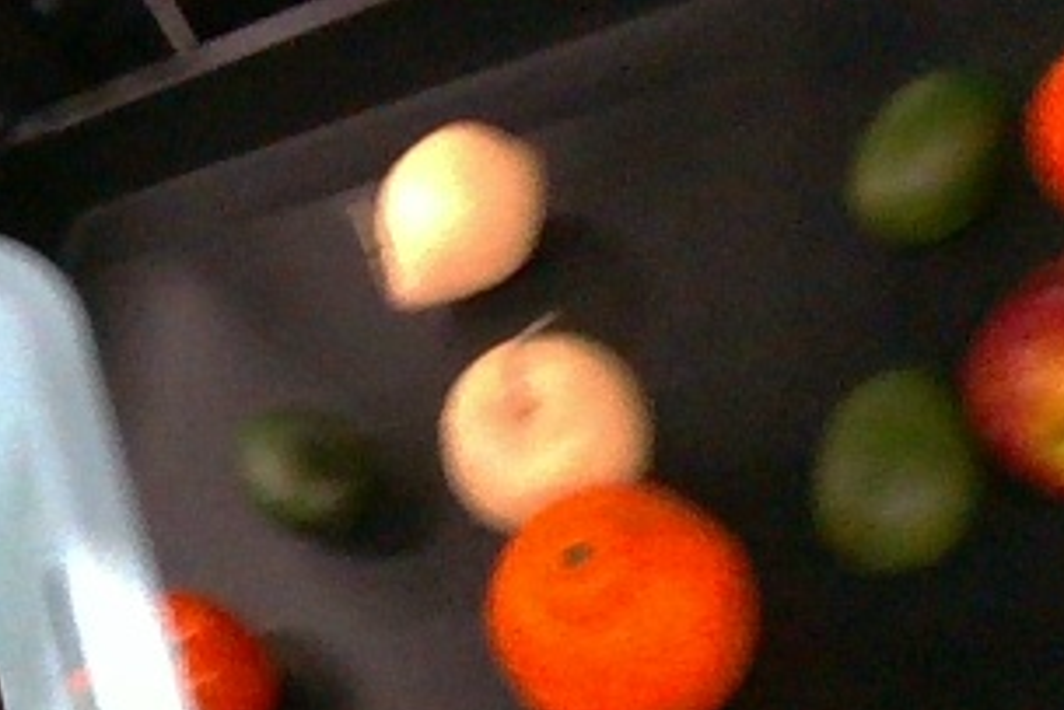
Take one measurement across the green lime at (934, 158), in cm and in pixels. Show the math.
Real size ≈ 5.8 cm
Edge pixels: (861, 140), (1000, 175)
Size in pixels = sqrt((1000 - 861)^2 + (175 - 140)^2) = 143 px
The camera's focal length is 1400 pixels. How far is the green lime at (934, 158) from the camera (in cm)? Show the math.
Depth = focal length * real size / size in pixels = 1400 * 5.8 / 143 = 56.8 cm
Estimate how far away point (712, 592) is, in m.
0.501
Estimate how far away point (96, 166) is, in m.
0.869
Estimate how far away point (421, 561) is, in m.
0.638
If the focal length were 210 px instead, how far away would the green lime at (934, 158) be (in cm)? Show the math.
Depth = focal length * real size / size in pixels = 210 * 5.8 / 143 = 8.5 cm
